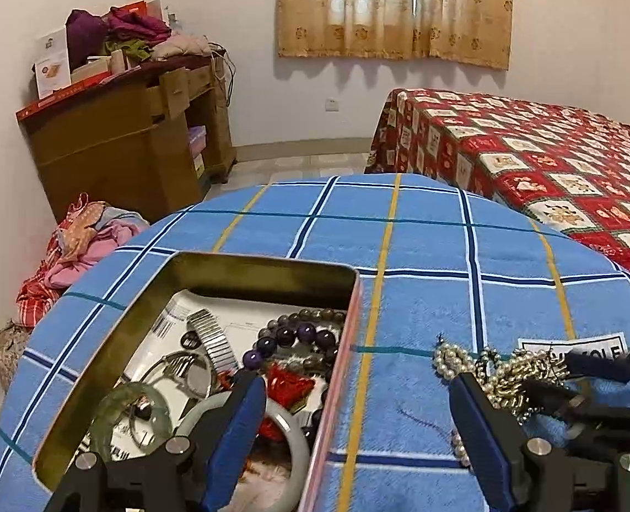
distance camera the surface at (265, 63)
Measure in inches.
About 73.7 in.
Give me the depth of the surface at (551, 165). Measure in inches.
About 19.7 in.
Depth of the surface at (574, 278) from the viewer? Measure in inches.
About 9.3 in.
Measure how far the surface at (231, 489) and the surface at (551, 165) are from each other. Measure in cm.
About 66.6 cm.
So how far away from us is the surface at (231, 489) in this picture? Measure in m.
About 0.073 m.
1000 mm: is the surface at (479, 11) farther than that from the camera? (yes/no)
Yes.
